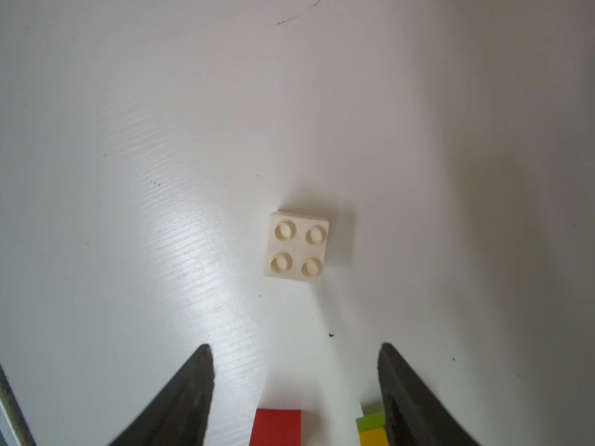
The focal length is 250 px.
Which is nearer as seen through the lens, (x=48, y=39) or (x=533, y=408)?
(x=48, y=39)

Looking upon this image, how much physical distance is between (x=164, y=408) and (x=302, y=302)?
0.361 ft

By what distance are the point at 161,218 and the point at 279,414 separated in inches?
5.83

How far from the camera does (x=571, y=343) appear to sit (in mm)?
179

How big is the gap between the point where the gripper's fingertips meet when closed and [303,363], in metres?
0.09

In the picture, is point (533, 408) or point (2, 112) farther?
point (533, 408)

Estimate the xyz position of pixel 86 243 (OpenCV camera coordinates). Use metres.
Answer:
(-0.142, 0.013, 0.163)

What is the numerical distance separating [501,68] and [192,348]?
26.7cm

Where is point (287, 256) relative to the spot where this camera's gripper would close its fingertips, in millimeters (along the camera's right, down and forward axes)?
(-8, -32, 49)

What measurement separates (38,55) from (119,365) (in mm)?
197

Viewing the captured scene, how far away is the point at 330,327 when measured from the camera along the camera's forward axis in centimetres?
17.3

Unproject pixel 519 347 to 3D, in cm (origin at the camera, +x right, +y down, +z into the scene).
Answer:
(15.3, 8.0, 17.8)

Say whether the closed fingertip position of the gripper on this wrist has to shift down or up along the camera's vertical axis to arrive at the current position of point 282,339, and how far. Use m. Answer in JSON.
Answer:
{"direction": "down", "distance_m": 0.024}

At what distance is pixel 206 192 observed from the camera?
0.535 ft

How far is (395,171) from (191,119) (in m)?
0.14

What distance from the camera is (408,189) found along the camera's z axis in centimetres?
16.7

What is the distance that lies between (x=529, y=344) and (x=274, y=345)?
0.18m

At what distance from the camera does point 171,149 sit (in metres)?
0.16

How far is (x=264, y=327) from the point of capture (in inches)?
6.75

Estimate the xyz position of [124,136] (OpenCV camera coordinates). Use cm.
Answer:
(-11.3, -5.3, 15.9)

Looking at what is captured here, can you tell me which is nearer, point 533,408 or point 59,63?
point 59,63

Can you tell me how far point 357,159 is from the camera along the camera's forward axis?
16.4 centimetres

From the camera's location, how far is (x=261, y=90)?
0.16 metres

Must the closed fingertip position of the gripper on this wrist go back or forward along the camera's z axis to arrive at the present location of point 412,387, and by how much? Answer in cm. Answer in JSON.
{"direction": "back", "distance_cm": 1.8}

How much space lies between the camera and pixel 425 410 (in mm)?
70
